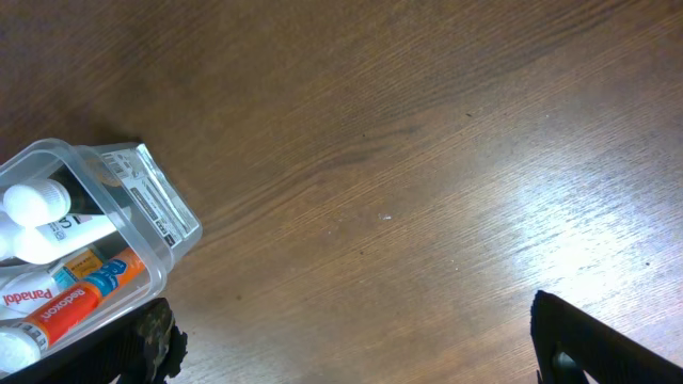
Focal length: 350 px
Query: gap between jaw tips and the container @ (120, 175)?
Result: 24.6 cm
Query: Measure the gap from the fingertips to the orange Redoxon tube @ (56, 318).
Result: 27.0 cm
Query: Estimate the left/right move needed to align the gripper with the white cap @ (36, 198).
Result: 19.7 cm to the left
